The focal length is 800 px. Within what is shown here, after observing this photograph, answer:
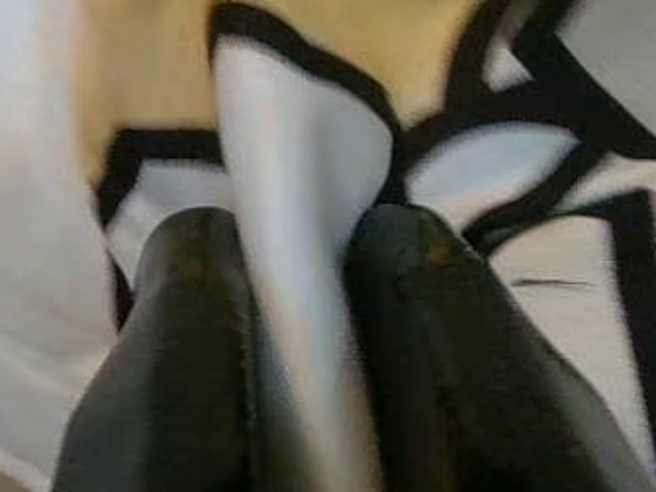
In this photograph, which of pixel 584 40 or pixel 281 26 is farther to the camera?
pixel 584 40

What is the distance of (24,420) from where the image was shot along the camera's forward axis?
0.546 feet

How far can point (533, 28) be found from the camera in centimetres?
11.0

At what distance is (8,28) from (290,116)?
3.24 inches

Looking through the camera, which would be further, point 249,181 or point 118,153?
point 118,153

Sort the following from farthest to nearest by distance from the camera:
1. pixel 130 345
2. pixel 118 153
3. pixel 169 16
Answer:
pixel 118 153
pixel 169 16
pixel 130 345

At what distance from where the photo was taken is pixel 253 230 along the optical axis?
7.6cm

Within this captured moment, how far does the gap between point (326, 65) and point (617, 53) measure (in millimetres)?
46

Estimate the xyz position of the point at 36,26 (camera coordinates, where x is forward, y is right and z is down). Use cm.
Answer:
(13.3, -5.1, -3.8)

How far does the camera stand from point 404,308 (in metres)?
0.069

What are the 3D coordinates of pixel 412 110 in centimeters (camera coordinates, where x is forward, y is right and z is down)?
(10.8, 1.1, -1.8)

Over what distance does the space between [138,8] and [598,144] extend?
6.6 centimetres

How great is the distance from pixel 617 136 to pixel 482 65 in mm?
21

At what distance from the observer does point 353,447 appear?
0.068 metres

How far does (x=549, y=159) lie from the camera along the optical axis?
11.5 centimetres

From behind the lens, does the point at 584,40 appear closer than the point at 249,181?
No

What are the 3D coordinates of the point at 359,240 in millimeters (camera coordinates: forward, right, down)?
(81, 3, -1)

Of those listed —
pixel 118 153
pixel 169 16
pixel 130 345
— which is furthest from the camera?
pixel 118 153

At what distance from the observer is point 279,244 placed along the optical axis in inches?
2.94

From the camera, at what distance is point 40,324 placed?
150mm

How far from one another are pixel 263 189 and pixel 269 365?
17 millimetres

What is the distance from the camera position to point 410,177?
11.2 centimetres
